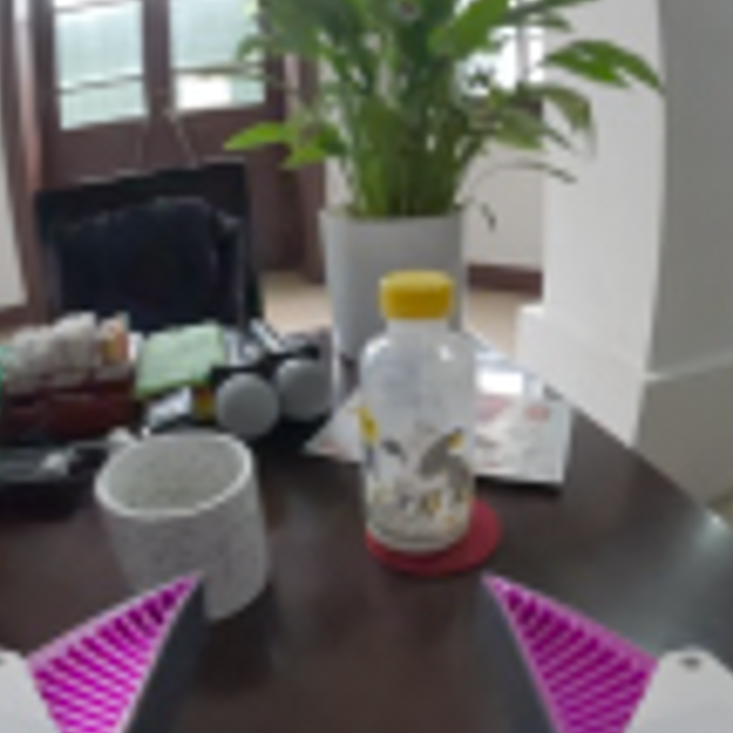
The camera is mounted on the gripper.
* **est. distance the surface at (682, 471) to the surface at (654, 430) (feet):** 0.6
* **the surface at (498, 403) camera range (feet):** 1.8
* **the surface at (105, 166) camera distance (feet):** 11.4
